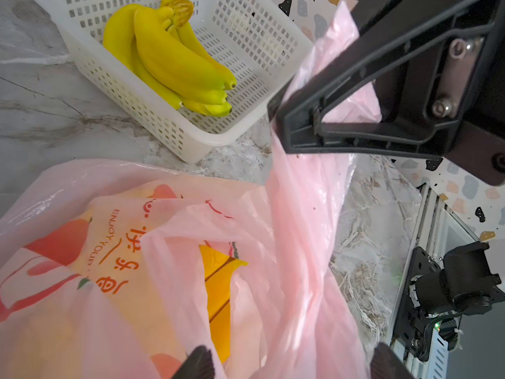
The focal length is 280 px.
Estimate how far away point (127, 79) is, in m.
0.288
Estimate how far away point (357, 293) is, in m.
0.452
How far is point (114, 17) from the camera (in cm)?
37.2
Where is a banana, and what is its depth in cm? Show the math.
Pixel: (178, 68)
Endpoints: (157, 79), (188, 48)
Size in pixels = √((188 - 157)² + (79 - 48)²) = 44 px
Real size ≈ 5.8 cm
Distance from the camera = focal length · real size / size in pixels = 280 · 5.8 / 44 = 36.9 cm
